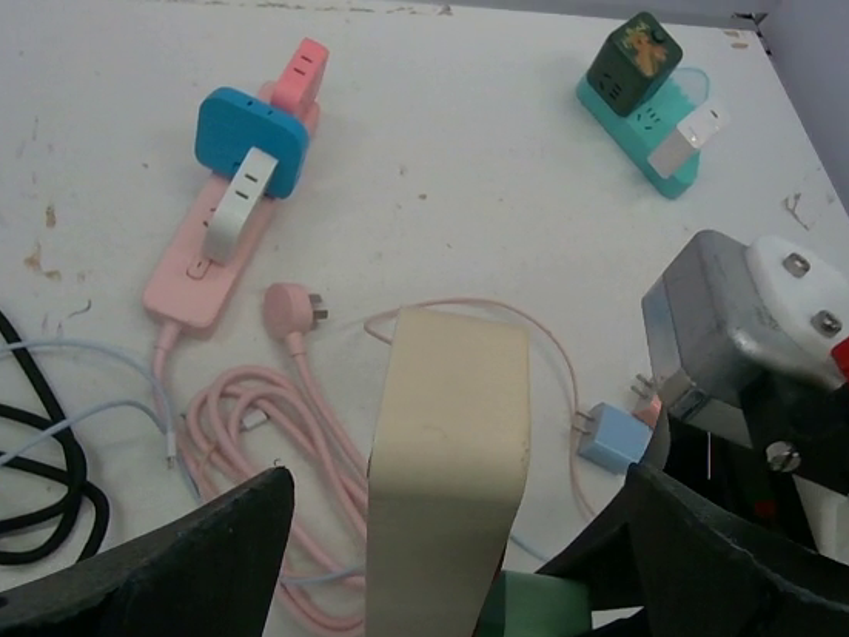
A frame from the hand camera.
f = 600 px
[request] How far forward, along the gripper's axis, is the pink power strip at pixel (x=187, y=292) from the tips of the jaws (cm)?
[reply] Approx. 20.4 cm.
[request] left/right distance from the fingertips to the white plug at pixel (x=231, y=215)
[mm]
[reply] 138 mm to the left.
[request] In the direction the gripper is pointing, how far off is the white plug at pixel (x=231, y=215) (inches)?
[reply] Approx. 8.4 in.
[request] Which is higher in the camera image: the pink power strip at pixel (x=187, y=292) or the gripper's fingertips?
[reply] The pink power strip at pixel (x=187, y=292).
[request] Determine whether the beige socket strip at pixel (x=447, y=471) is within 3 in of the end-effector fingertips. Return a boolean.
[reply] True
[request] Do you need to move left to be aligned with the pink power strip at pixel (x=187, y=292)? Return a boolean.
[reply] True
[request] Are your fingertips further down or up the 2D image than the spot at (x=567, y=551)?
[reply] Up.
